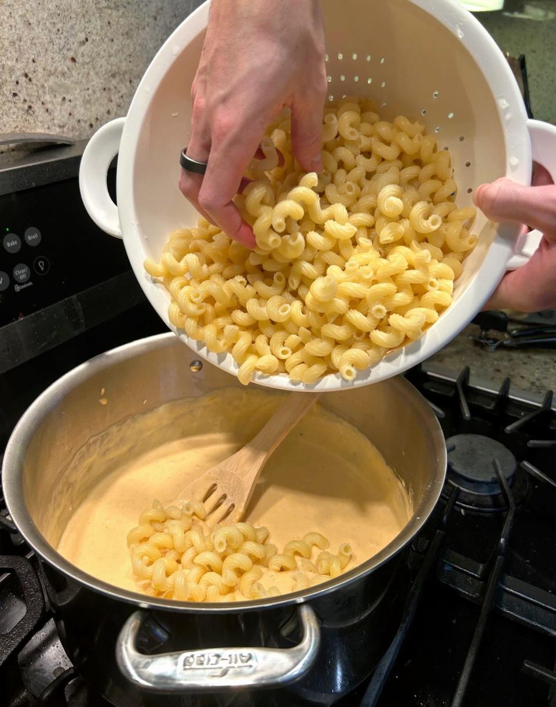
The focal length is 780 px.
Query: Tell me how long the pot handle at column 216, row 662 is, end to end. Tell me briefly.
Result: around 10.3 cm
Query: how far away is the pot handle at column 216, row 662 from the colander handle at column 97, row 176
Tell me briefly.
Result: Close to 35.1 cm.
